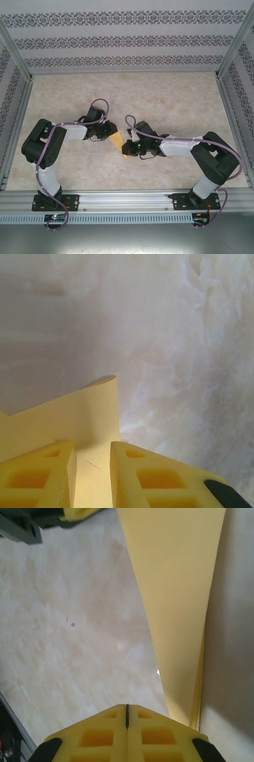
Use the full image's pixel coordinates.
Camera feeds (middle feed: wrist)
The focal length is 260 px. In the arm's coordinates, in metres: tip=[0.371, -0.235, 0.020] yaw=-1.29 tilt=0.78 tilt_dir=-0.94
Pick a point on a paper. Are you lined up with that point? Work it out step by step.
Paper: pixel (50, 422)
Going straight down, the gripper lands at: (82, 446)
Gap right in the picture: about -0.014 m
Gap up in the picture: about 0.016 m
Picture right, in the arm's axes = (cos(yaw), sin(yaw)) = (cos(-1.29), sin(-1.29)) = (0.277, -0.961)
Picture up, in the arm's axes = (-sin(yaw), cos(yaw)) = (0.961, 0.277)
Move = gap right * picture right + gap up * picture up = -0.014 * (0.277, -0.961) + 0.016 * (0.961, 0.277) = (0.011, 0.018) m
Goal = tip + move = (0.371, -0.235) + (0.011, 0.018) = (0.382, -0.217) m
Distance to move = sqrt(0.011^2 + 0.018^2) = 0.021 m
Lined up (within 0.02 m)? 0.021 >= 0.02, so no
